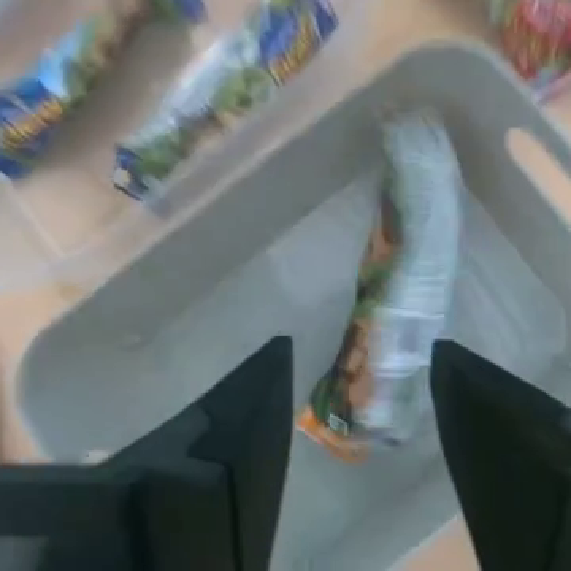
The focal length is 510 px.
Question: To make more packing room between the gripper and the red wrapper at pixel (548,32), which direction should the red wrapper at pixel (548,32) be pushed, as seen from the camera, right or left?
Answer: right

Question: Is this statement true or false: the orange-green granola bar at pixel (397,272) is not to the left of the red wrapper at pixel (548,32)?
Answer: false

